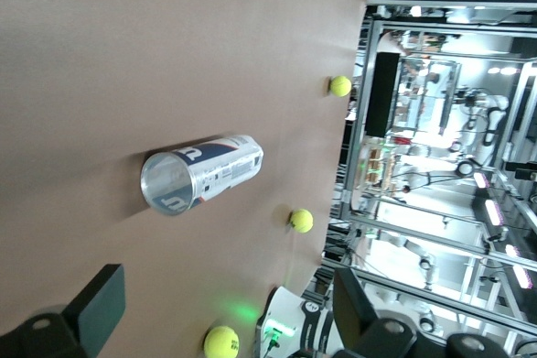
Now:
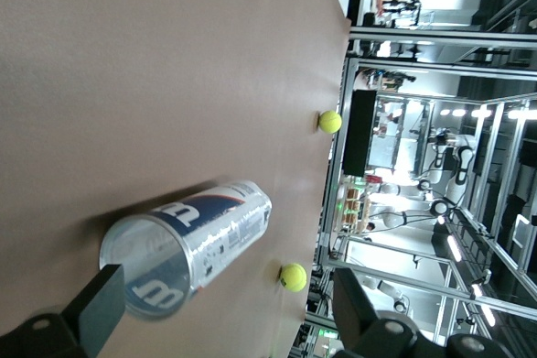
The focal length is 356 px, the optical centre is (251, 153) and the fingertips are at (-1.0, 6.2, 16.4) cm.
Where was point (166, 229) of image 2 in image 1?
[180, 161]
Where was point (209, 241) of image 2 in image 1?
[207, 170]
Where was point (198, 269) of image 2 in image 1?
[199, 186]
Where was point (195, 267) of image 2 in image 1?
[197, 185]
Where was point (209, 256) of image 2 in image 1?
[207, 179]
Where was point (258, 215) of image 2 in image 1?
[248, 159]
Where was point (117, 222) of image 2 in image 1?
[151, 157]
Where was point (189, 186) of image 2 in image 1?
[201, 138]
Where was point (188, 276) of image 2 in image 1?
[192, 191]
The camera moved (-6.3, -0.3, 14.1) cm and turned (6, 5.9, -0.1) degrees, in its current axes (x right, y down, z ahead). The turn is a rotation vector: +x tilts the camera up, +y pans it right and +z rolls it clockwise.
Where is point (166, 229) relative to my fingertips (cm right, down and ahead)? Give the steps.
Same point in image 1: (180, 161)
Lens distortion: small
With the camera's turn undone = (180, 161) rotated by (-6, -5.9, 0.1) degrees = (140, 199)
Shift in y = 199 - 229 = -30 px
Pixels from centre = 199 - 153 = 46 px
Depth = (focal length × move down - pixels from centre × move ahead) / shift = (356 × (-0.3) - 46 × 14.1) / (-30) = (-106.8 - 648.6) / (-30) = -755.4 / (-30) = 25.2 cm
Right of the camera = (x - centre x) × depth / focal length = (166 - 251) × 25.2 / 356 = -6.0 cm
Down from the camera = (y - centre y) × depth / focal length = (229 - 153) × 25.2 / 356 = 5.4 cm
From the fingertips = (right, down, depth) - fingertips = (-6.0, 5.4, 25.2) - (-1.0, 6.2, 16.4) = (-5.0, -0.8, 8.8) cm
Is that point where the fingertips would close? no
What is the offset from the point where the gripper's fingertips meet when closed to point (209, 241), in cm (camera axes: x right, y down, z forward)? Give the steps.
Same point in image 1: (207, 170)
Lens distortion: small
With the camera's turn undone = (207, 170) rotated by (-6, -5.9, 0.1) degrees = (168, 208)
Shift in x = 168 - 209 = -41 px
Pixels from centre = 168 - 251 = -83 px
Depth = (focal length × move right - pixels from centre × move ahead) / shift = (356 × (-6.3) - (-83) × 14.1) / (-41) = (-2242.8 - (-1170.3)) / (-41) = -1072.5 / (-41) = 26.2 cm
Right of the camera = (x - centre x) × depth / focal length = (209 - 251) × 26.2 / 356 = -3.1 cm
Down from the camera = (y - centre y) × depth / focal length = (241 - 153) × 26.2 / 356 = 6.5 cm
From the fingertips = (right, down, depth) - fingertips = (-3.1, 6.5, 26.2) - (-1.0, 6.2, 16.4) = (-2.1, 0.3, 9.8) cm
Is that point where the fingertips would close? no
